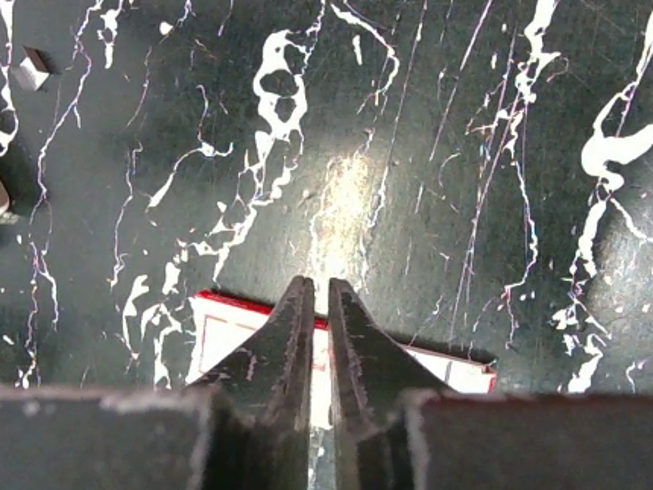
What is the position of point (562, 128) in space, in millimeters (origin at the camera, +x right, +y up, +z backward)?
(82, 41, -204)

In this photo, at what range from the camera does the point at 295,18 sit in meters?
0.24

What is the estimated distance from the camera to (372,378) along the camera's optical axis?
87 mm

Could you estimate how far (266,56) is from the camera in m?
0.24

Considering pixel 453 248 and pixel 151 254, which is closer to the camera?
pixel 453 248

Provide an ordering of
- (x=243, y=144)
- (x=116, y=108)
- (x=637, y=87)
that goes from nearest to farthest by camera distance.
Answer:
(x=637, y=87), (x=243, y=144), (x=116, y=108)

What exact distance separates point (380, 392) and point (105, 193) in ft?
0.76

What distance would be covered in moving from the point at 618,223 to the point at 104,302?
225 millimetres

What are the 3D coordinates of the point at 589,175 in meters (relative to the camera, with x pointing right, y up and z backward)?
(0.091, 0.024, -0.202)

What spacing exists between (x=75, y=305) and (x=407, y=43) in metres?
0.20

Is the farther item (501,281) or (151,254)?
(151,254)

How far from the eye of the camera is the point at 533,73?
20.6 cm

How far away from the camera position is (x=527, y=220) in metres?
0.21

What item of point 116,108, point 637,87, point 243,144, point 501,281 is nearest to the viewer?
point 637,87

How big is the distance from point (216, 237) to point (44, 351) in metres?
0.12

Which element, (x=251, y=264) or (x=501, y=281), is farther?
(x=251, y=264)

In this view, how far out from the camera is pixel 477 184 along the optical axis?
217 millimetres

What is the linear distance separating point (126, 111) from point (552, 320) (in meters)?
0.20

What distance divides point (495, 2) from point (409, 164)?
6.5cm

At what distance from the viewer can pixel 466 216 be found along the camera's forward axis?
0.719ft

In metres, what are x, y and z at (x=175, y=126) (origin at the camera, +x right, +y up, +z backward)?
(-0.067, 0.053, -0.261)

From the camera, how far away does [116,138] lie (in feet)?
0.90

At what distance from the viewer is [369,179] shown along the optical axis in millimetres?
231
